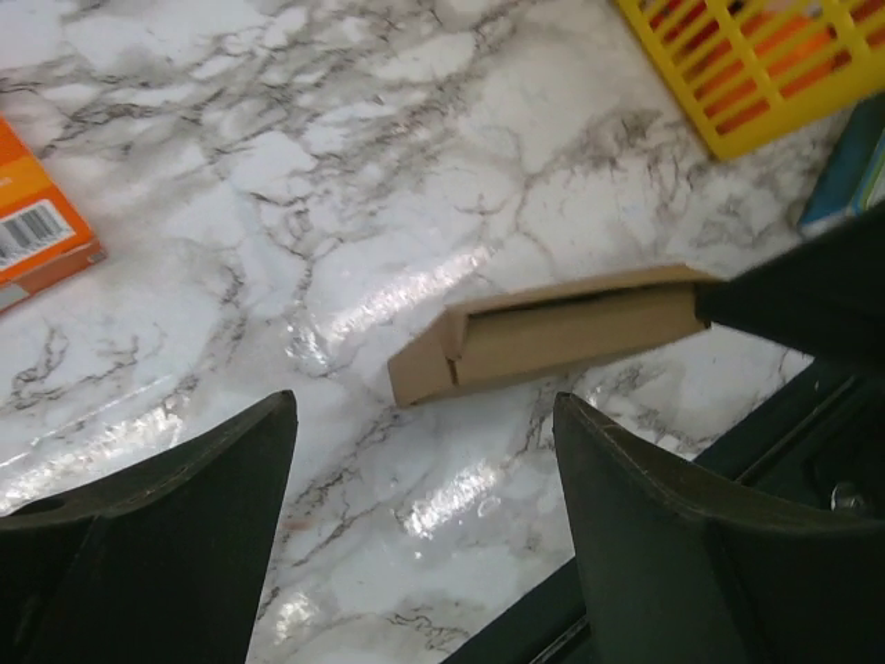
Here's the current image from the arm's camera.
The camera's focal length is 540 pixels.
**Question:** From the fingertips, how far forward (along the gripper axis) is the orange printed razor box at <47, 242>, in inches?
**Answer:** Something like 3 in.

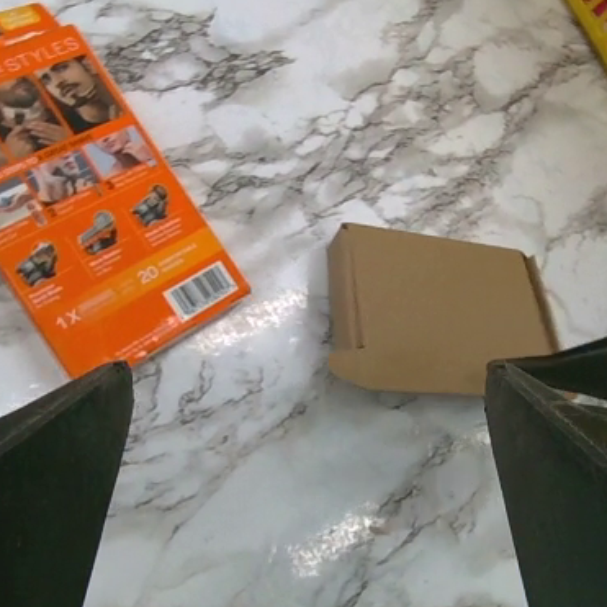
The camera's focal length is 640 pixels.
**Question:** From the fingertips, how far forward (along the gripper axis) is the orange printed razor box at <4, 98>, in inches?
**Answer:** Something like 8 in.

